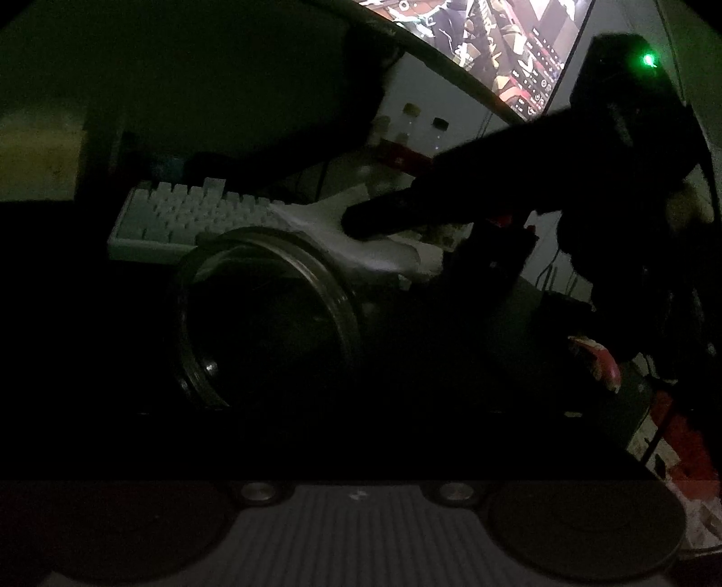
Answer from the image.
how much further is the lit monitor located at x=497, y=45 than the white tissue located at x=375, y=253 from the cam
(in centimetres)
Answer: Roughly 12.1 centimetres.
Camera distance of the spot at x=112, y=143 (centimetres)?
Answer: 29.5 centimetres from the camera.
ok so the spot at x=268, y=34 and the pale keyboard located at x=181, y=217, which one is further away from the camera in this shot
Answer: The spot at x=268, y=34 is further away.
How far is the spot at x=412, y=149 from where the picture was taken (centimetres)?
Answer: Its depth is about 57.2 centimetres.
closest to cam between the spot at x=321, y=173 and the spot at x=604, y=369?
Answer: The spot at x=604, y=369, by the look of it.
